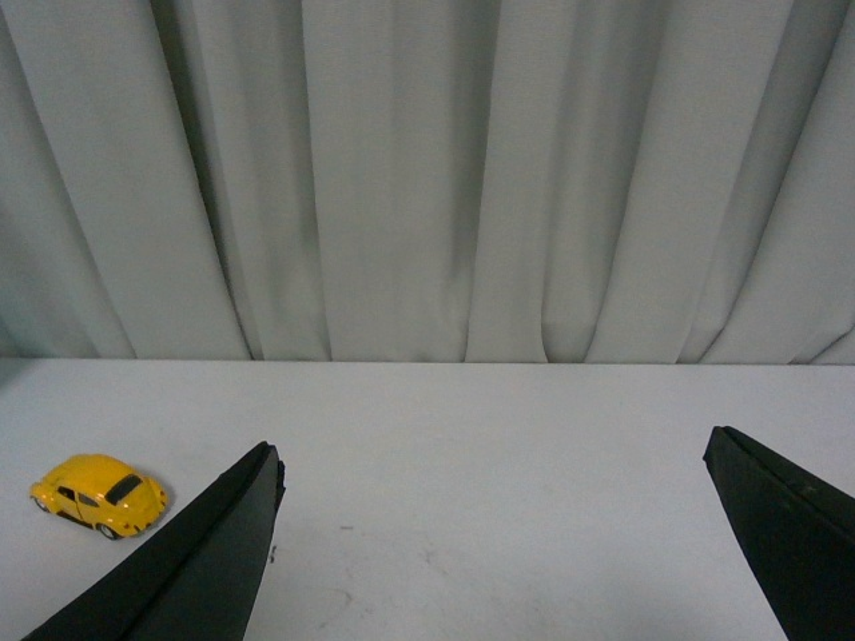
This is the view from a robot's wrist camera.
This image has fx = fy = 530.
Prompt: Robot, is the toy car seen at 94,490 under 190 mm from your finger tips? (yes/no)
Response: No

